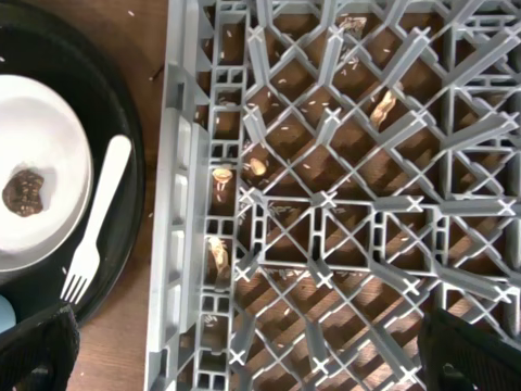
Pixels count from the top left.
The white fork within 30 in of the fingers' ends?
Yes.
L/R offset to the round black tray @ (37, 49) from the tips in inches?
Left by 8.3 in.
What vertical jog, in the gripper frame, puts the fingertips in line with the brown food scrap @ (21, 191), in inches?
Down by 2.5 in.
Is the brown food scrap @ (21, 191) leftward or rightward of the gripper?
Left.
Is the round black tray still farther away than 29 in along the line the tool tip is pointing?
No.
